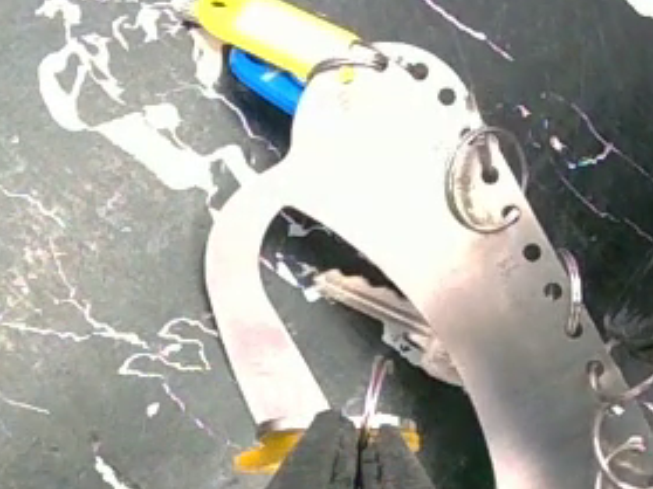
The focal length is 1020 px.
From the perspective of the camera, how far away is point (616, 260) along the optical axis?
0.288m

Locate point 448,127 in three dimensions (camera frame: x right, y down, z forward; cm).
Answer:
(2.8, -2.6, 23.2)

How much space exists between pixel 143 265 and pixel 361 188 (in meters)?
0.058

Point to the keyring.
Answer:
(499,352)

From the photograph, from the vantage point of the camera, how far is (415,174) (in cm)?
23.3

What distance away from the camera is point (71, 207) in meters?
0.249

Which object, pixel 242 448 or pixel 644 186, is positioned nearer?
pixel 242 448

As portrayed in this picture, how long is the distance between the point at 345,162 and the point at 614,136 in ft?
0.337

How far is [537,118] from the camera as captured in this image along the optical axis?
292mm

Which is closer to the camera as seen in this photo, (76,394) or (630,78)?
(76,394)

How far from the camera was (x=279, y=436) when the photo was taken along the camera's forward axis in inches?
9.75

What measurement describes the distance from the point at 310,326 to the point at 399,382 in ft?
0.090

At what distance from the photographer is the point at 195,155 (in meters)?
0.261

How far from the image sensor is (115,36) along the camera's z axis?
26.3 centimetres

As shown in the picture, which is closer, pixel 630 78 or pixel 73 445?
pixel 73 445

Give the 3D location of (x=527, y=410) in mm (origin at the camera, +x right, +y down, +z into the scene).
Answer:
(46, 38, 229)

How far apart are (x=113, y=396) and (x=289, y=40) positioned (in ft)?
0.313

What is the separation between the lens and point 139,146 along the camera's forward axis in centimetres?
25.7
